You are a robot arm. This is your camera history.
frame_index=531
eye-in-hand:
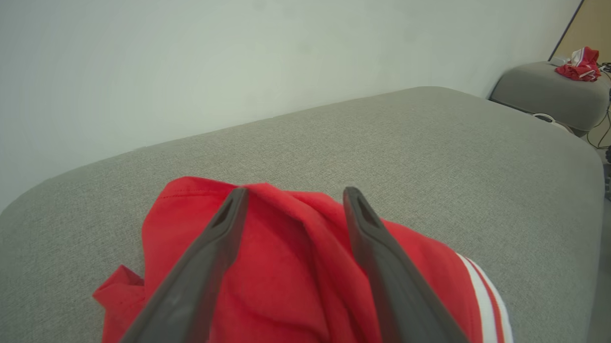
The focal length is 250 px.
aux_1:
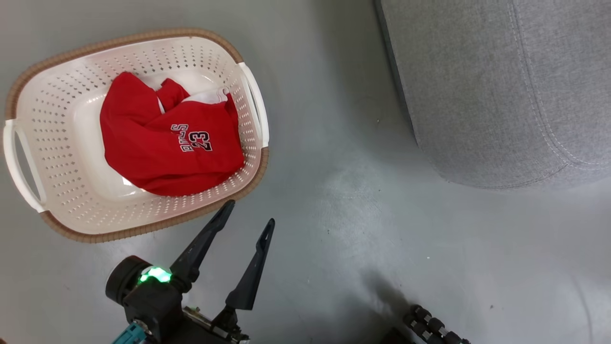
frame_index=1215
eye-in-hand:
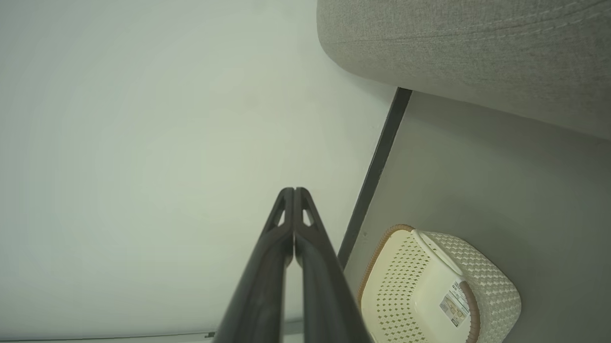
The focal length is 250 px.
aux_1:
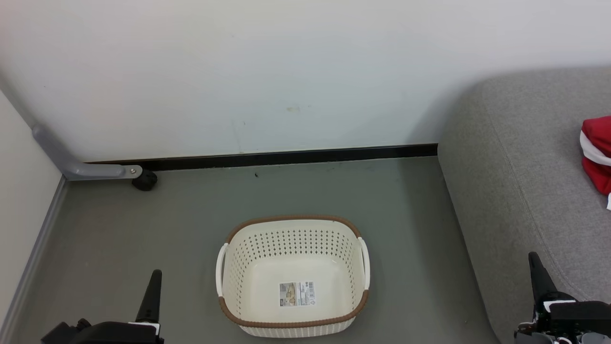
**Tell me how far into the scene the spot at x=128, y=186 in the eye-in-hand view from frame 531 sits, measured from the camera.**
~0.231 m

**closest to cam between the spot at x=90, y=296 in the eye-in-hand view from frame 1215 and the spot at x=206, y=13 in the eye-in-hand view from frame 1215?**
the spot at x=206, y=13 in the eye-in-hand view from frame 1215

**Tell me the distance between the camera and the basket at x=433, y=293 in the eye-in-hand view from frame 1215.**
~0.526 m

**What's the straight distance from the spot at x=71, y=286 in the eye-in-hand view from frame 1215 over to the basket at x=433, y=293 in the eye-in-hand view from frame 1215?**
~0.997 m

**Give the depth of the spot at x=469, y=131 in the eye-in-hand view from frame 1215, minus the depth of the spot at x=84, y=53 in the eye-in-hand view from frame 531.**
0.204 m

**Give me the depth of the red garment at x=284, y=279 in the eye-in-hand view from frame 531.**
~0.144 m

